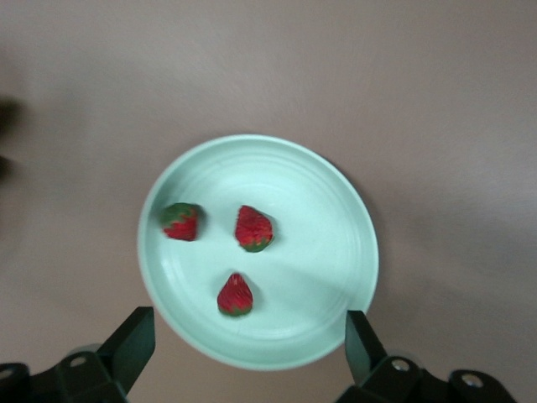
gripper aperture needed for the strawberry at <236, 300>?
~0.030 metres.
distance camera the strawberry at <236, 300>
~0.283 metres.
